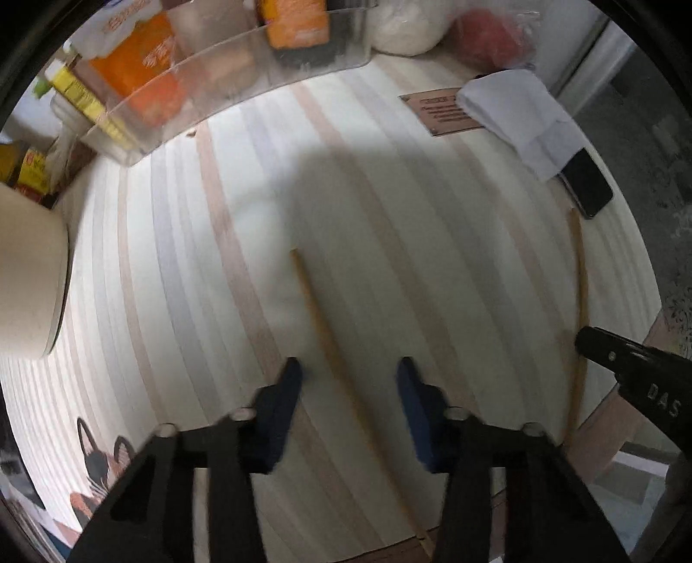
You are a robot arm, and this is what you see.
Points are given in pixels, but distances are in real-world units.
Prompt: Could you work out the distance between the point at x=457, y=385 and the point at x=475, y=93? Reply in plain English.
Response: Close to 20.5 centimeters.

Prompt: In this picture, how far from the camera is the point at x=395, y=380? Reply in plain English.
Response: About 12.3 centimeters.

Prompt: between the point at x=338, y=498 and the point at x=565, y=198 which is further from camera
Reply in plain English.
Response: That's the point at x=565, y=198.

Prompt: What's the camera depth reading for the point at x=460, y=136? Reply in plain English.
Response: 14.9 centimeters from the camera.

Prompt: If you measured straight from the point at x=395, y=380 to the point at x=338, y=498 with a ruler, what would you get? Reply in plain English.
Response: About 7.7 centimeters, straight-line.

